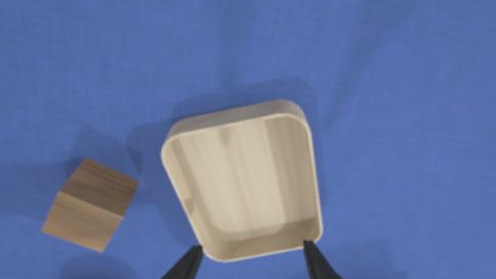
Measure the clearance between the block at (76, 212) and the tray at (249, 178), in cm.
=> About 3 centimeters.
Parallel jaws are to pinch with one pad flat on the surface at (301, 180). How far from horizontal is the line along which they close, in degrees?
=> About 90 degrees.
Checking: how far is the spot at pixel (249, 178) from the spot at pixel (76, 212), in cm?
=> About 9 centimeters.
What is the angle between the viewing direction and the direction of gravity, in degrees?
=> About 28 degrees.
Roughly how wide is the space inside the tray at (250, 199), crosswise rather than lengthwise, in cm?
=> About 8 centimeters.
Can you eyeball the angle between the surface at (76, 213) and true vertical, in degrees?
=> About 90 degrees.
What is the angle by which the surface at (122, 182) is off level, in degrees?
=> About 90 degrees.
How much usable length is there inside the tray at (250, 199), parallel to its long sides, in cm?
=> About 10 centimeters.
